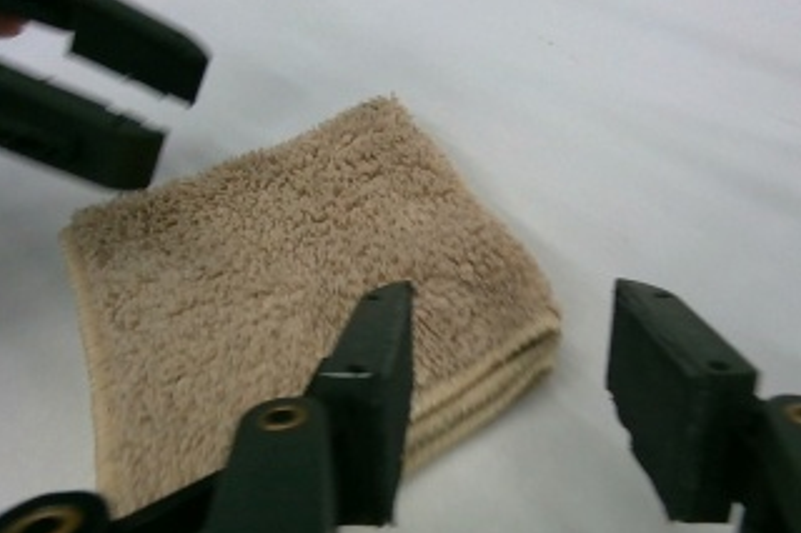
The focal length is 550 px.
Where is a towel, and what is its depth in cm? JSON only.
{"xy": [226, 261], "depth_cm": 17.4}
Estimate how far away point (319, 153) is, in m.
0.20
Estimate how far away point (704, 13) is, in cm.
23.4
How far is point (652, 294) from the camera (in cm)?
9.4
